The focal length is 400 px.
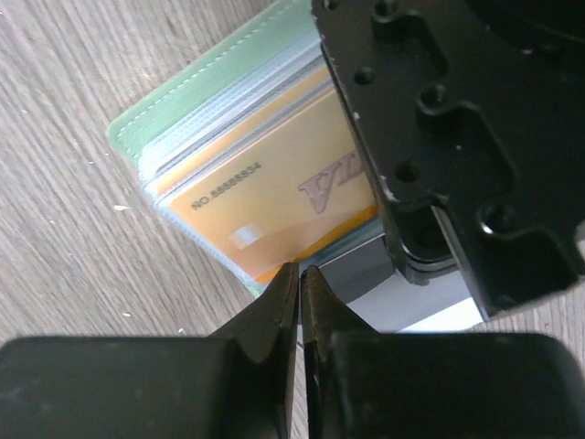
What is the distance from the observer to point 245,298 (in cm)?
17.1

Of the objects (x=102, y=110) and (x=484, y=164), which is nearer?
(x=484, y=164)

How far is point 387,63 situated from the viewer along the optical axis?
0.070 meters

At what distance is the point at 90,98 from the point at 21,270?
0.076 m

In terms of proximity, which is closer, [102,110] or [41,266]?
[102,110]

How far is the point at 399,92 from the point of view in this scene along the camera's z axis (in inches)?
2.65

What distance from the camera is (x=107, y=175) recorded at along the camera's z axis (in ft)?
0.475

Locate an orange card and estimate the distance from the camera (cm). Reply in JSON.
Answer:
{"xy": [280, 197], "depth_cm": 13.1}

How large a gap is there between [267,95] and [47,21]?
73 millimetres

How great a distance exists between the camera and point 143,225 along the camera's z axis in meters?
0.154

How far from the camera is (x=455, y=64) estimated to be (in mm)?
60

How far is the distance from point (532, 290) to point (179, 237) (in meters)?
0.131

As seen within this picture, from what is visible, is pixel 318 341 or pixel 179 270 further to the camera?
pixel 179 270

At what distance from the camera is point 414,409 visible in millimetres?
30

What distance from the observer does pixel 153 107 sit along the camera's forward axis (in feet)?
0.440

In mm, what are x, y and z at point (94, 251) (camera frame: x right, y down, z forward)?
(-77, 13, 157)

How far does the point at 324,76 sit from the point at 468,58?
59 millimetres

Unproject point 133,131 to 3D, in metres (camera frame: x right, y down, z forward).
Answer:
(-0.053, -0.030, 0.135)
